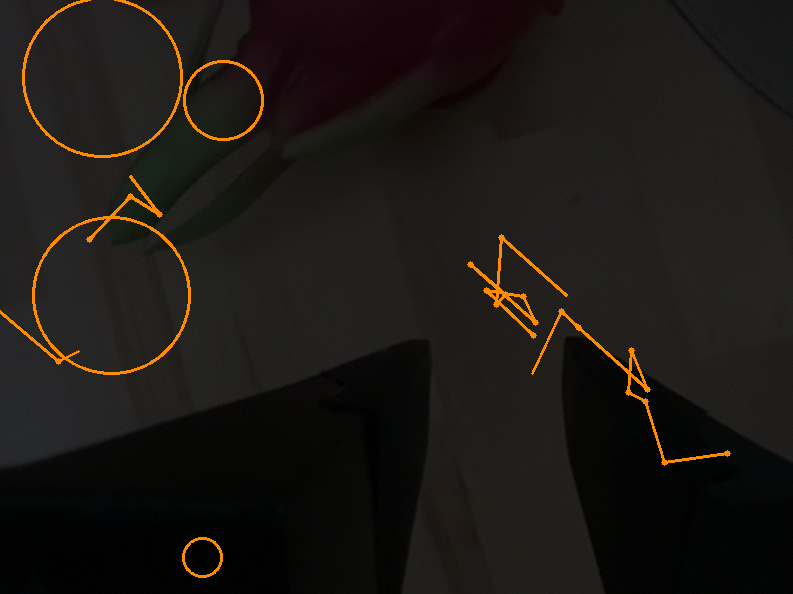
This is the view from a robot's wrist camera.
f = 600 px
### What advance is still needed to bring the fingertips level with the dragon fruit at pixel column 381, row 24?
6.8 centimetres

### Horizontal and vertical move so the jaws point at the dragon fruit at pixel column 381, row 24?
2.5 centimetres to the left and 6.0 centimetres up

